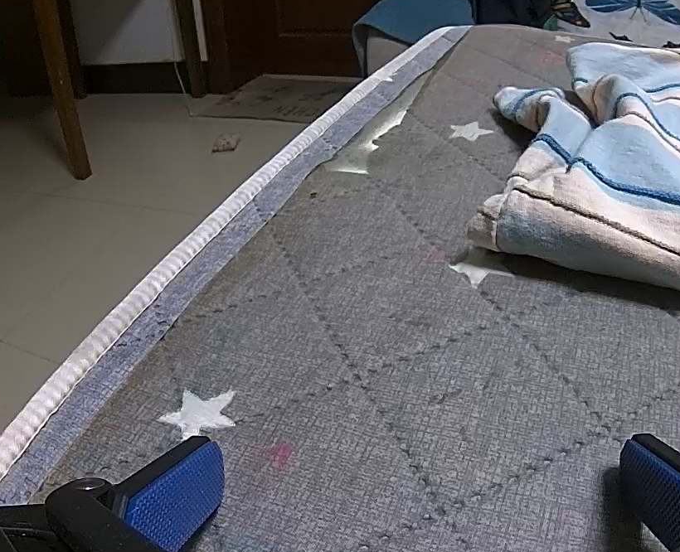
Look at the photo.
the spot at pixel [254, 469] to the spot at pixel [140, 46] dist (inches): 105.4
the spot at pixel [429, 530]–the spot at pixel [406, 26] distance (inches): 46.3
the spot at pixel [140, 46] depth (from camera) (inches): 97.3
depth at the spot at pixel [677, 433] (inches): 5.9
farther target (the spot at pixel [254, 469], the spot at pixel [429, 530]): spot at pixel [254, 469]
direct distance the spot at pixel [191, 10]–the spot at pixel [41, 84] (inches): 38.7
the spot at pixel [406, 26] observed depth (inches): 45.9
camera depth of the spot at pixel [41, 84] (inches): 106.7
